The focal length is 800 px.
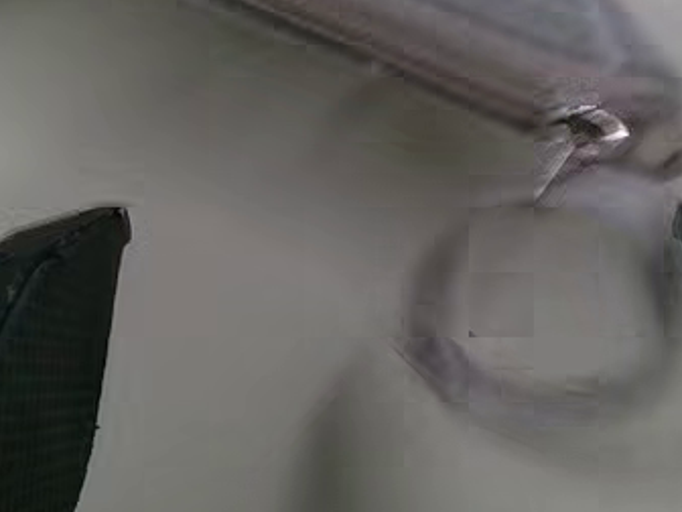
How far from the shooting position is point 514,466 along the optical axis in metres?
0.134

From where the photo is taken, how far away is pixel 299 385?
5.36 inches

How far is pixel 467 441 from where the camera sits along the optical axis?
0.446 ft

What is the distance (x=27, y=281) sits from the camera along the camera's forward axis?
0.071 metres

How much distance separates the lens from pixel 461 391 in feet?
0.456

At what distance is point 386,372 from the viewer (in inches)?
5.49
